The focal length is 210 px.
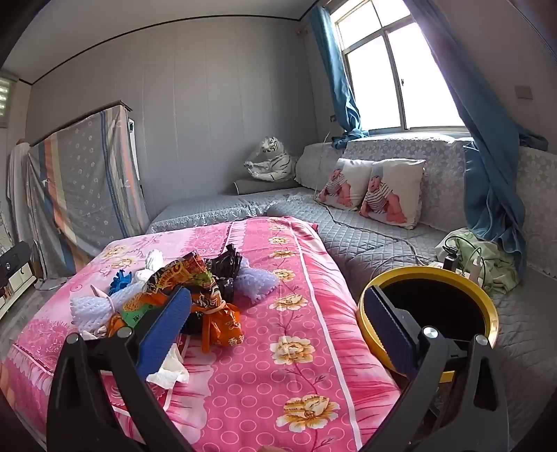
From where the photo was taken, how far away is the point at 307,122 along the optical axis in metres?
2.549

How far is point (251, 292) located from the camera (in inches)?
12.04

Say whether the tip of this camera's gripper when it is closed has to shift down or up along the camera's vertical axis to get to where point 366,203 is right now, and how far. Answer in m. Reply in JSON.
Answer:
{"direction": "up", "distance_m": 0.165}

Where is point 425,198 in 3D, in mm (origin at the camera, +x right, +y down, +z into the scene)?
(777, -144, 930)

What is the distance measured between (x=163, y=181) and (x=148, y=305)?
91.91 inches

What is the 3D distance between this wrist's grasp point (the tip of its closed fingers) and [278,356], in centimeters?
12.8

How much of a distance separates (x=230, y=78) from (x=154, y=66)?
3.345 ft

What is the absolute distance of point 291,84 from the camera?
233.9cm

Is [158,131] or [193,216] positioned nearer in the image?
[193,216]

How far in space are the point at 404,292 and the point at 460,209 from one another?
725 millimetres

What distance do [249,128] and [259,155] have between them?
1.525 feet

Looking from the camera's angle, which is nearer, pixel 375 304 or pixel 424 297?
pixel 375 304

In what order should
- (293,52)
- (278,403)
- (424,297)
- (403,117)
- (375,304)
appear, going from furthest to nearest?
(293,52) > (403,117) > (424,297) > (278,403) > (375,304)

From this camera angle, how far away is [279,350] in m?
0.211

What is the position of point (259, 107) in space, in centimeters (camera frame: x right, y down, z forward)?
(-23.4, -144.8, 231.7)

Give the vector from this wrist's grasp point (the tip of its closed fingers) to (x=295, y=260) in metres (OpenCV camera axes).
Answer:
(0.033, 0.033, 0.299)

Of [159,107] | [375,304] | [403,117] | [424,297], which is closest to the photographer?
[375,304]

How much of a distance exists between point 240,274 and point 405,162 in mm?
1037

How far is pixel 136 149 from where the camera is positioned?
1.974 metres

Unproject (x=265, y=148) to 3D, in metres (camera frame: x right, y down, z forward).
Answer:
(-0.137, -0.825, 2.165)

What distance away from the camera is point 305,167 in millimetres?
2200

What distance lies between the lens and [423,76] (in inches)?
43.20

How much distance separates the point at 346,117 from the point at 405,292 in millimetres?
1813

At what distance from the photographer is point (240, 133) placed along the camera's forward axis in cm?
234.3

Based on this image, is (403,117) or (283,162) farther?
(283,162)

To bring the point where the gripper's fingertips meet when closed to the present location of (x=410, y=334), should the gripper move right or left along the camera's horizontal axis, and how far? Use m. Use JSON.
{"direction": "right", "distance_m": 0.050}

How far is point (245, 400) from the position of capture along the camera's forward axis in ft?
0.490
